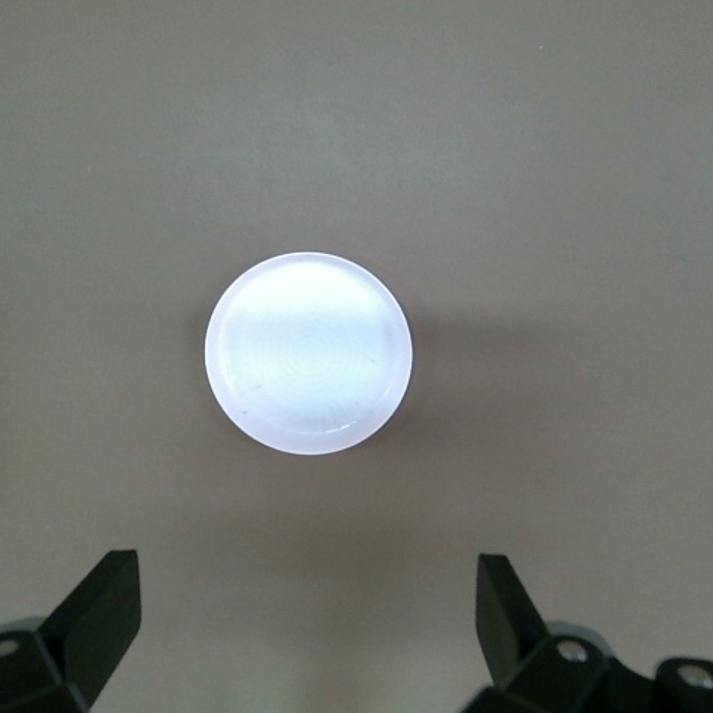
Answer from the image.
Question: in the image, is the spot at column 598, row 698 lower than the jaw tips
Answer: Yes

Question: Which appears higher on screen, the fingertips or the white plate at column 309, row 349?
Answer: The white plate at column 309, row 349

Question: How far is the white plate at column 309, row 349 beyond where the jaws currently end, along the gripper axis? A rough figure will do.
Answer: 37 cm

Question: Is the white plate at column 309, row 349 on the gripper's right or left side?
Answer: Left

